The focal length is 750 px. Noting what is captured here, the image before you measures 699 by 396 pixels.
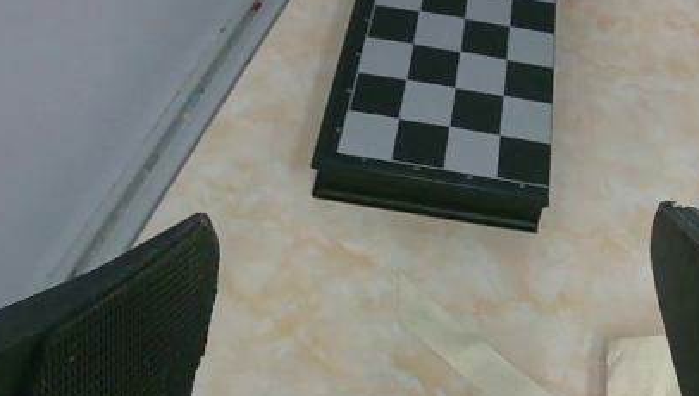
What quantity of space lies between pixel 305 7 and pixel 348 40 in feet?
0.293

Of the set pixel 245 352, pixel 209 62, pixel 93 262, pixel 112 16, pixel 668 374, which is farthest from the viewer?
pixel 209 62

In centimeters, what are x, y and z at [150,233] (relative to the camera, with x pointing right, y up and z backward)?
(-12.8, -2.2, -51.2)

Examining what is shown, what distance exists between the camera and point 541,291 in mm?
488

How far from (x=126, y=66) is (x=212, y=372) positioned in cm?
22.7

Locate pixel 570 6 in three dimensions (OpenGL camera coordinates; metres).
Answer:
(0.195, 0.169, -0.627)

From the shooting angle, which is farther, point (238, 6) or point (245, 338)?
point (238, 6)

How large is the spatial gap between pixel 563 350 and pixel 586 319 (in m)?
0.027

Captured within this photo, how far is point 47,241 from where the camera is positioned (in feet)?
1.744

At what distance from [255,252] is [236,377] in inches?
3.25

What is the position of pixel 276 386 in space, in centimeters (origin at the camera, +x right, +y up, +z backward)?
(-4.1, -11.0, -45.8)

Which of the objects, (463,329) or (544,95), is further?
(544,95)

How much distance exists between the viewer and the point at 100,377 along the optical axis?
0.103m

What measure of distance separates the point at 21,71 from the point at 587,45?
423 mm

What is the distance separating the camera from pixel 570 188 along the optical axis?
0.529m

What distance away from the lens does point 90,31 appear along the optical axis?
492 mm

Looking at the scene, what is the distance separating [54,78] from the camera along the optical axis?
1.556 ft

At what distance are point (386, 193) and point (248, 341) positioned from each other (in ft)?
0.429

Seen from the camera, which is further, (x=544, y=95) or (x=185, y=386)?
(x=544, y=95)

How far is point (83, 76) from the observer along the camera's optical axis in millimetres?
503

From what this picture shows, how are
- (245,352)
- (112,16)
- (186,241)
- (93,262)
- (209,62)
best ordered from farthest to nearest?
(209,62), (93,262), (112,16), (245,352), (186,241)

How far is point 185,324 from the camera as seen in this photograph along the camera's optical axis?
5.28 inches

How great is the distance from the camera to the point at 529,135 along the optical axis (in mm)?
507
